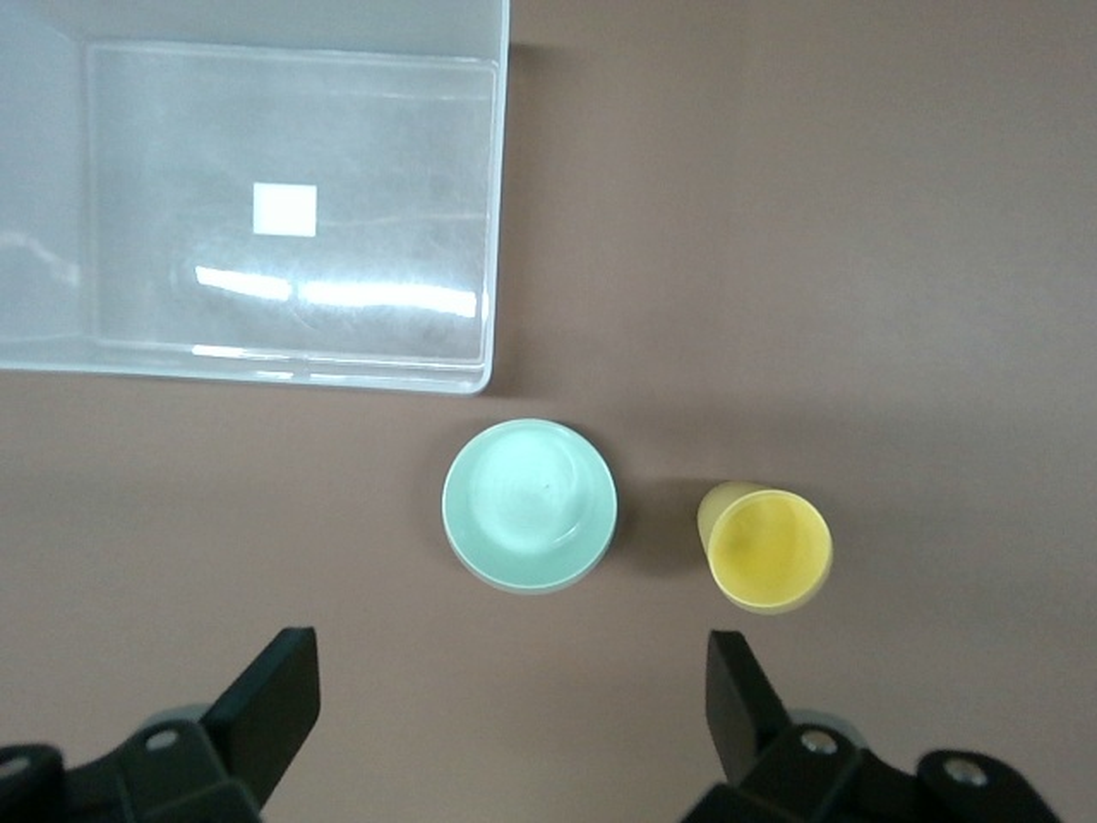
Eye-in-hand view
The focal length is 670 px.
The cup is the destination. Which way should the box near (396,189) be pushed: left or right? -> right
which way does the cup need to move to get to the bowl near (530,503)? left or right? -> left
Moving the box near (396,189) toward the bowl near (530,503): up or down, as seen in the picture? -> down
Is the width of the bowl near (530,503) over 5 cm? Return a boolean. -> true
